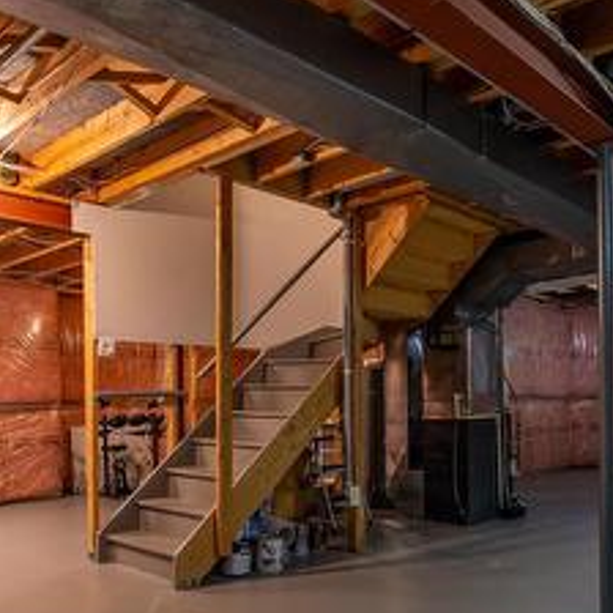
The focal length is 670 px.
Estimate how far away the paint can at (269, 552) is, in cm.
445.3
